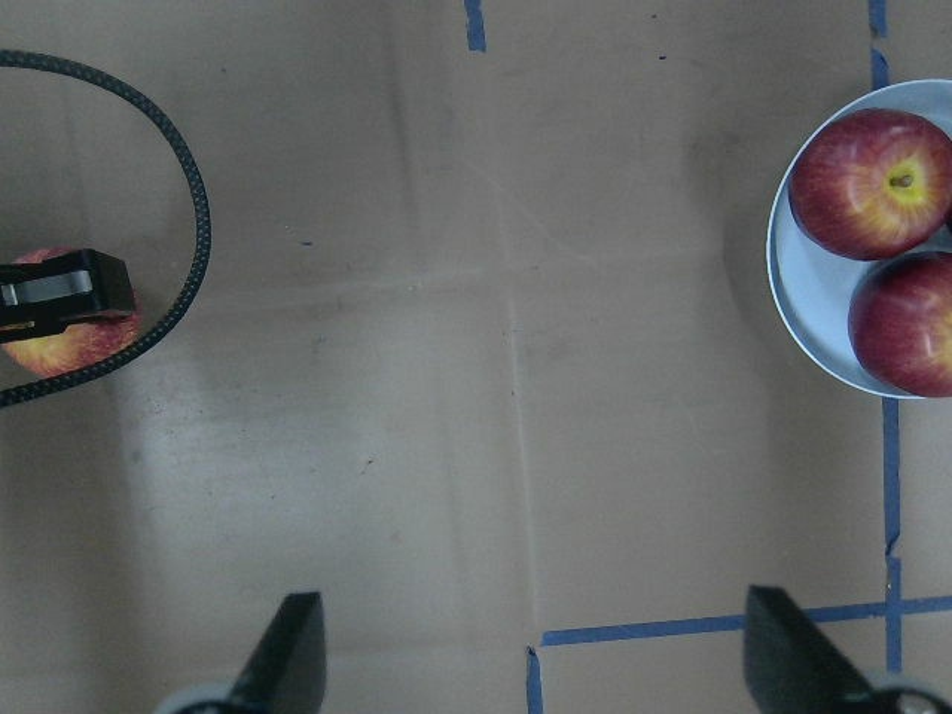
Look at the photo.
pre-approach TCP alignment for the apple at [870, 182] = 18.2 cm to the right; 12.6 cm up
pre-approach TCP alignment for the plate at [814, 281] = 18.6 cm to the right; 7.7 cm up
gripper advance to level with the plate at [814, 281] = 26.3 cm
fingertips to the apple at [870, 182] along approach axis = 19.9 cm
